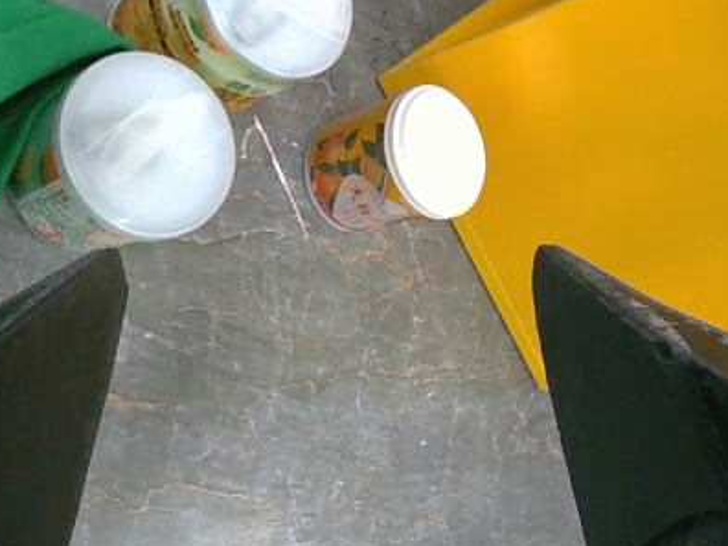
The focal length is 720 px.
Query: Suppose two copies of the white lid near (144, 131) slid sideways at the same speed in opposite directions. Which way, left or right, is the one that exits the photo first going?
A: right
B: left
Result: B: left
Query: If this photo were flipped left-to-right, on which side would the white lid appear, right or left?
A: right
B: left
Result: A: right
